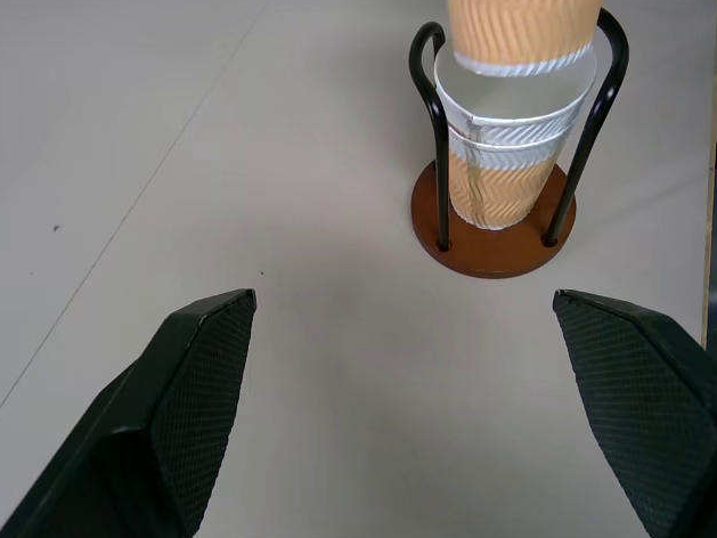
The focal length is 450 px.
Pixel column 368, row 246 or pixel column 445, row 200, which one's closer? Tell me briefly.

Pixel column 445, row 200.

Which is further into the scene, pixel column 438, row 284 or pixel column 316, row 164? Tell me briefly.

It's pixel column 316, row 164.

is pixel column 115, row 396 closer than 0.02 metres to the camera
Answer yes or no.

No.

